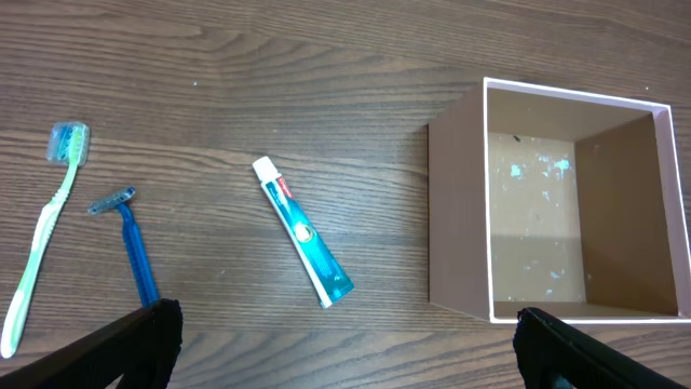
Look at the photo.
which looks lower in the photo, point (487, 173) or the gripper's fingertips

The gripper's fingertips.

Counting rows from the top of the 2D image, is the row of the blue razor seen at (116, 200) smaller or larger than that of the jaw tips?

Smaller.

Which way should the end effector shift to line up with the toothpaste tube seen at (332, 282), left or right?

left

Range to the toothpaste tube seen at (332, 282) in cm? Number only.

31.5

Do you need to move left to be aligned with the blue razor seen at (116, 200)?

Yes.

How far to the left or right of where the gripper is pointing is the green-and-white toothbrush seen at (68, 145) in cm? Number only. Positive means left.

+22.8

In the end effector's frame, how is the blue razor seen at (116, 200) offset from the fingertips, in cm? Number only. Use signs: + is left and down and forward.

[+18.6, +5.5, +18.0]

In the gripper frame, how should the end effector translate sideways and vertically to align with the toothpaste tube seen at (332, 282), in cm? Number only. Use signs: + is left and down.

[+1.3, +13.6]

